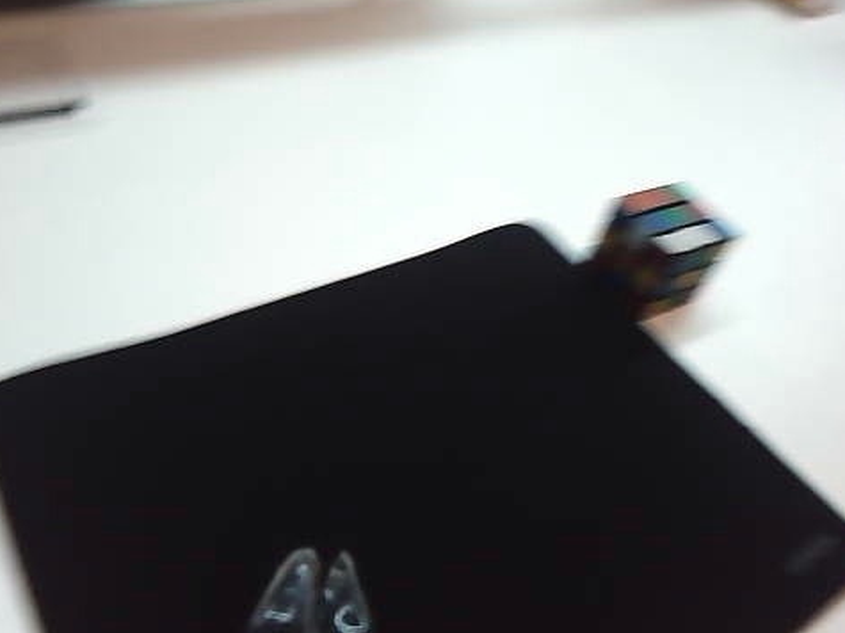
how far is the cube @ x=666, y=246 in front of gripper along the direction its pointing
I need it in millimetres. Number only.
364

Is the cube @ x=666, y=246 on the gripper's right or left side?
right

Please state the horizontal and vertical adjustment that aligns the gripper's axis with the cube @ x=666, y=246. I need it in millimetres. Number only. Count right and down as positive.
(163, 144)

